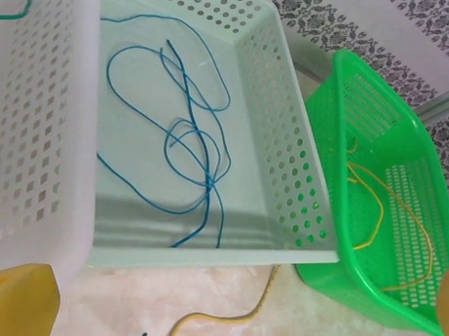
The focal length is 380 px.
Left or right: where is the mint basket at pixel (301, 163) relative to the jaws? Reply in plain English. To center on the mint basket at pixel (301, 163), the arm must translate right.
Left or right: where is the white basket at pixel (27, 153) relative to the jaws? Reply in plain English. To center on the white basket at pixel (27, 153), the arm must translate left.
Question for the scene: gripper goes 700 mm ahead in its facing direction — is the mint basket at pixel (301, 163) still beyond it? no
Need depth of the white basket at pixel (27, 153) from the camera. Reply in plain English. The camera's distance to the white basket at pixel (27, 153) comes out to 232 mm.
